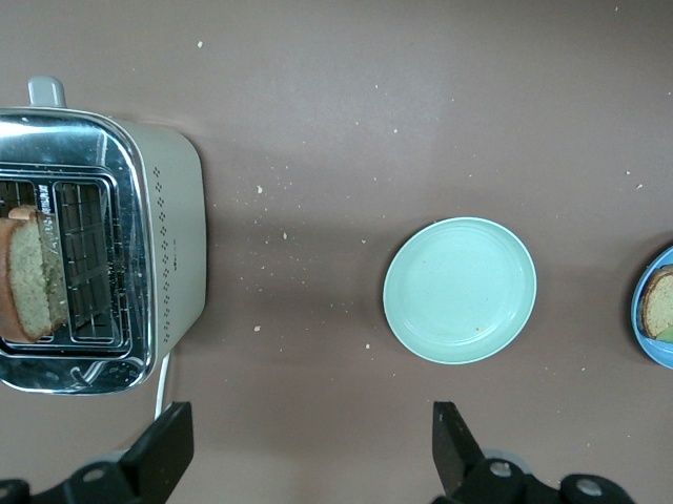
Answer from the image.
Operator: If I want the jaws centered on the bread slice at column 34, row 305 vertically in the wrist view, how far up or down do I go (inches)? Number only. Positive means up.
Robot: 0.4
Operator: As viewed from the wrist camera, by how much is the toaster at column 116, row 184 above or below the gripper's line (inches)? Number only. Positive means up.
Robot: 4.2
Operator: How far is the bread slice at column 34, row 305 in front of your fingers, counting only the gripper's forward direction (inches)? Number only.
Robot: 6.2
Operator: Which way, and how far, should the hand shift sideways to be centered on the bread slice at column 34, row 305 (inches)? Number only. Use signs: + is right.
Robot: -9.2
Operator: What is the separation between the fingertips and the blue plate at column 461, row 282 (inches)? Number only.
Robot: 16.2
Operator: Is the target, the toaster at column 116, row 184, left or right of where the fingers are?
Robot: left
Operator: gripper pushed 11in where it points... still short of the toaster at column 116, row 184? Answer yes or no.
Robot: no
